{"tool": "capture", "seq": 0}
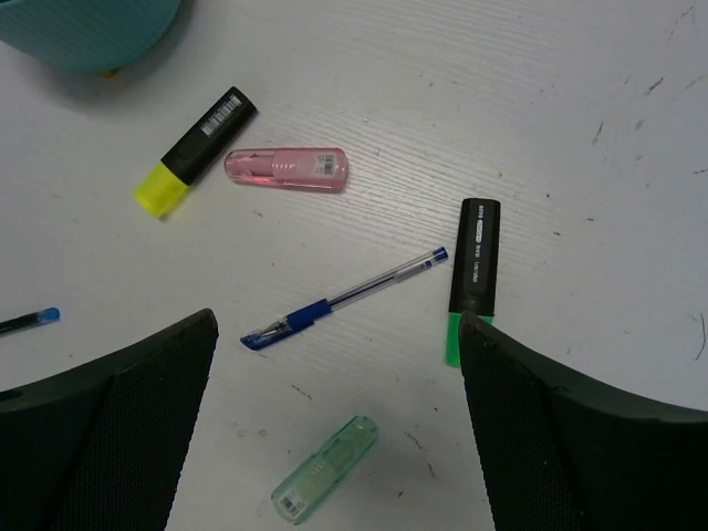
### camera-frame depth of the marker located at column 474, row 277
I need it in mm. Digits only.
266

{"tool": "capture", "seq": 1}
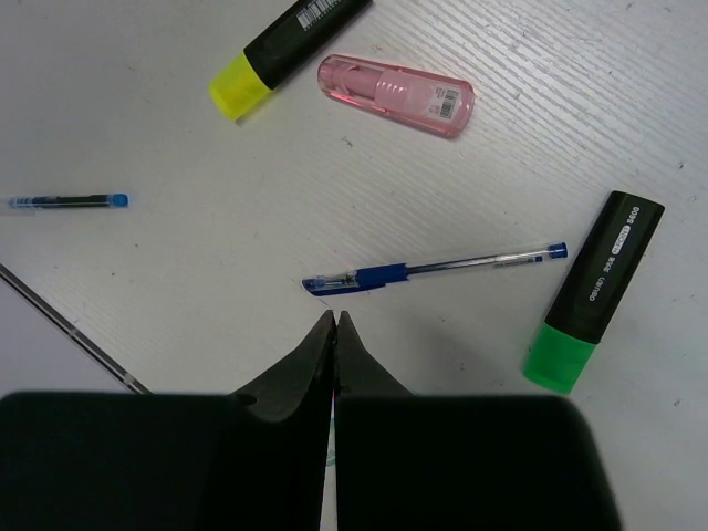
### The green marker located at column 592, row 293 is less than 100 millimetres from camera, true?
No

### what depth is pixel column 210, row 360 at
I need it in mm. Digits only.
315

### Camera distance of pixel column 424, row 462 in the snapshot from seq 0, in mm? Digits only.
280

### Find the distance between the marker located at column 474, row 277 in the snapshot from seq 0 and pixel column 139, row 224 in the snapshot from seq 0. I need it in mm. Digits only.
238

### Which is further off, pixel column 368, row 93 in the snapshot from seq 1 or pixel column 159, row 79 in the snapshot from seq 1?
pixel column 159, row 79 in the snapshot from seq 1

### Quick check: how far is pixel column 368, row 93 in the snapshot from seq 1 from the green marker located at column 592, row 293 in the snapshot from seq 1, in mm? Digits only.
152

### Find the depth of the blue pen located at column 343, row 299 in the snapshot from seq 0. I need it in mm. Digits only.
290

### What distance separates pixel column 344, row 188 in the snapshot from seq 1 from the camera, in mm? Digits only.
254

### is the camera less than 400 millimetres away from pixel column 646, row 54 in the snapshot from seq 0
Yes

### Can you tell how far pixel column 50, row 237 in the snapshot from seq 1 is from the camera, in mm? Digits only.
342

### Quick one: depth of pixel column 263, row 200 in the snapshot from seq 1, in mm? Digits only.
273

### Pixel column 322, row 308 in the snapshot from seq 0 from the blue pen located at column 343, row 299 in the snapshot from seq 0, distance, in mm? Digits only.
15

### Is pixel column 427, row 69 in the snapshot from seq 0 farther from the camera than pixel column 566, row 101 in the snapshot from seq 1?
Yes

